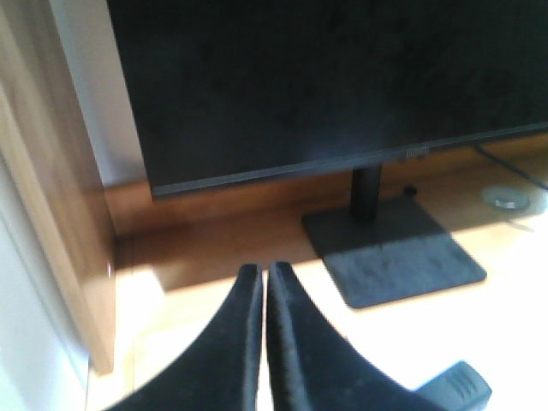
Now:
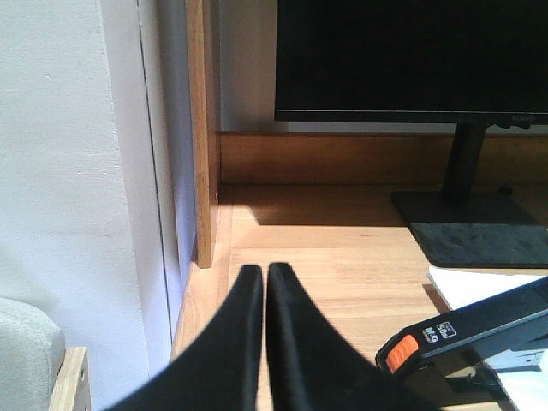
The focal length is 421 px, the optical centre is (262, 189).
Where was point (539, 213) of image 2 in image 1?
[443, 214]
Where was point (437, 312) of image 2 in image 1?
hidden
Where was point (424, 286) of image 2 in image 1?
hidden
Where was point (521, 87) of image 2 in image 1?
[411, 122]
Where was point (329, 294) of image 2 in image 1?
hidden
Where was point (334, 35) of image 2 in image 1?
[202, 100]
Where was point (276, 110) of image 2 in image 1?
[152, 188]
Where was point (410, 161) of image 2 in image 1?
[316, 177]
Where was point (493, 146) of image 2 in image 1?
hidden
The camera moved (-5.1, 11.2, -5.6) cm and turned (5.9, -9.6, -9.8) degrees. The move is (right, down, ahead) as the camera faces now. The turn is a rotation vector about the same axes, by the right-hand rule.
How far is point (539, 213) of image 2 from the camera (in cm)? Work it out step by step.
Same point in image 1: (443, 214)
Lens distortion: small
Without the rotation = (443, 214) rotated by (-5.9, 9.6, 9.8) degrees = (526, 303)
Shift in y = 303 − 213 = 90 px
Pixels from centre = 303 − 189 = 114 px
Depth = (focal length × move down − pixels from centre × move ahead) ÷ shift = (421 × 11.2 − 114 × (-5.6)) ÷ 90 = (4715.2 − (-638.4)) ÷ 90 = 5353.6 ÷ 90 = 59.5 cm
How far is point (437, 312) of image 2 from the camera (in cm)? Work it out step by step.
Same point in image 1: hidden, so can't triangulate
Depth by eye ≈ 41.3 cm
